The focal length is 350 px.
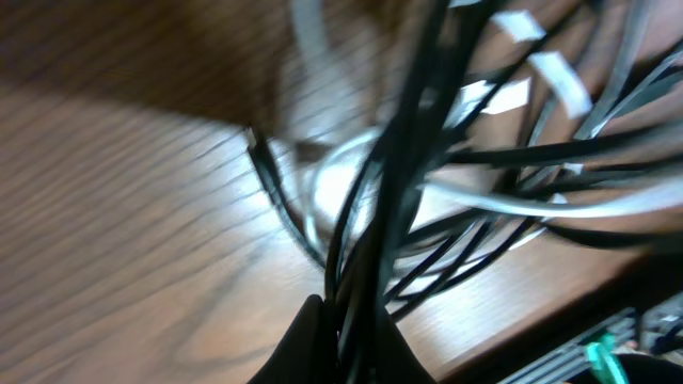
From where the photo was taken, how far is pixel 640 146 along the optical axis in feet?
0.61

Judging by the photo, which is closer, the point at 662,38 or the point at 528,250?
the point at 662,38

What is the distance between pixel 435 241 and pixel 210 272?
0.11 m

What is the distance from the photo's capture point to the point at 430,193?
0.545ft

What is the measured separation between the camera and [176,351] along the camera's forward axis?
0.572 feet

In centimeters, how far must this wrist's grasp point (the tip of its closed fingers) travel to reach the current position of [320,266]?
7.5

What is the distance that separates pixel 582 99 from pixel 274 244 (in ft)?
0.52

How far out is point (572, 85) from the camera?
0.16 metres

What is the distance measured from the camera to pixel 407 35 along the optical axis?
124mm

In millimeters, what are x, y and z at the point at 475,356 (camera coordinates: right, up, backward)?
(100, -126, -263)

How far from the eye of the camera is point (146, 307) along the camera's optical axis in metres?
0.15

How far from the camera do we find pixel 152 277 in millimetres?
147

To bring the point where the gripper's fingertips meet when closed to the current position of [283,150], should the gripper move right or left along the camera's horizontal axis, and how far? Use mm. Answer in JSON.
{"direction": "left", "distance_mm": 23}

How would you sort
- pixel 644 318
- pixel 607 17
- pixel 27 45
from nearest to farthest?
pixel 27 45, pixel 607 17, pixel 644 318

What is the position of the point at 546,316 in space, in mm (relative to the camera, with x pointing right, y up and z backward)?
(154, -94, -261)

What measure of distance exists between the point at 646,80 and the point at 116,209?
0.794ft

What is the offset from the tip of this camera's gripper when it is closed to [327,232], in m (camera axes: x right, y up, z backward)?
(-0.007, 0.016, -0.065)

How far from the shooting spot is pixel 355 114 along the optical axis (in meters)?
0.14

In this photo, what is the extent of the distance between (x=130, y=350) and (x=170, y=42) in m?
0.14

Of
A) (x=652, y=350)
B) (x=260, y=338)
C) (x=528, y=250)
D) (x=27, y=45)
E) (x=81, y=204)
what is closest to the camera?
(x=27, y=45)

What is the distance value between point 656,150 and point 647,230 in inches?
3.11

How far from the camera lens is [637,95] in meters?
0.17

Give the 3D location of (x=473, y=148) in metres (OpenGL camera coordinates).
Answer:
(0.060, 0.020, -0.160)

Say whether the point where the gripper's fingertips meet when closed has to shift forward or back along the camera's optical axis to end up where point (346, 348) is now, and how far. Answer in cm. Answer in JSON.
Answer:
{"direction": "back", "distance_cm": 1.7}

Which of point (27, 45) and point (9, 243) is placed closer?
point (27, 45)

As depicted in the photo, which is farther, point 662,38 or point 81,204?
point 662,38

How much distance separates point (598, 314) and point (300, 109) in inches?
10.74
